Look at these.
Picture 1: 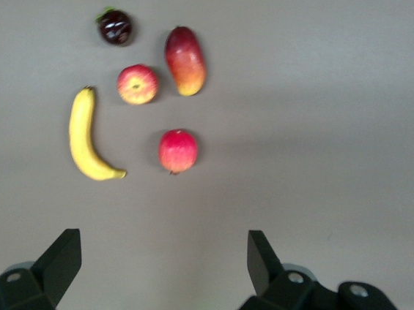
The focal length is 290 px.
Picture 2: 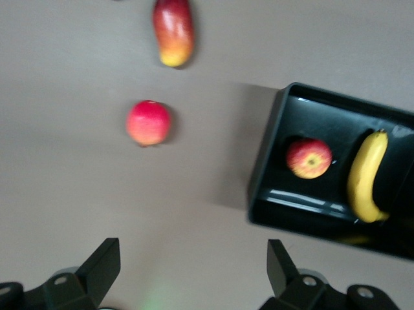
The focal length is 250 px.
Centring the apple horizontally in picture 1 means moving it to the right.
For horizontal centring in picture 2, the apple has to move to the left.
